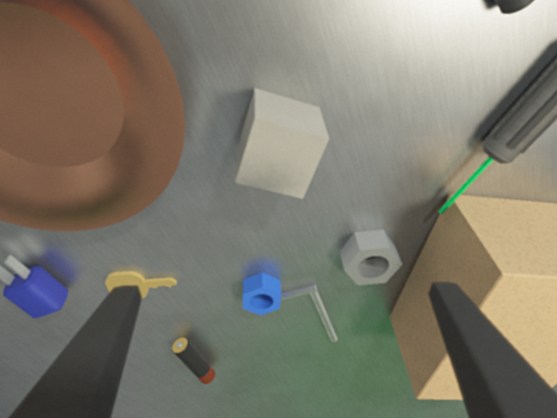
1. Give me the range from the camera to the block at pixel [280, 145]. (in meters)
0.177m
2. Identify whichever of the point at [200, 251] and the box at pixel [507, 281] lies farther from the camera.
the point at [200, 251]
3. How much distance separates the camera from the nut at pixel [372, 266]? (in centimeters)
26.7cm
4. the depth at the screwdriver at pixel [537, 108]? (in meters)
0.192m
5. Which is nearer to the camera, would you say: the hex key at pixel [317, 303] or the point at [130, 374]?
the hex key at pixel [317, 303]
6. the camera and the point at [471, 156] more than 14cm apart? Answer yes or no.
yes
